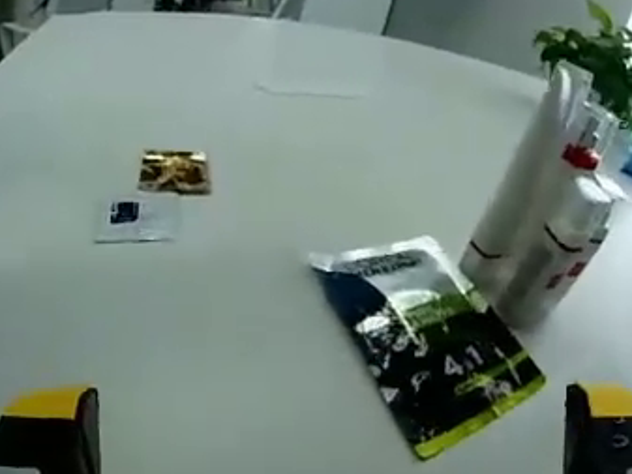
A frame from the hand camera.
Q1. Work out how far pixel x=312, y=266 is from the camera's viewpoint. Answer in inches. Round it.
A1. 11in

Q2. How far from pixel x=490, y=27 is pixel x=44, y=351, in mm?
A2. 3304mm

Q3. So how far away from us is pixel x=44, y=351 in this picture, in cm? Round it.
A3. 18cm

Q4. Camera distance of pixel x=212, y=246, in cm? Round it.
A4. 28cm

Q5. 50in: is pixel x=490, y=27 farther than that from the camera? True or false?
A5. true

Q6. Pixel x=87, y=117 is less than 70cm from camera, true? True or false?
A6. true

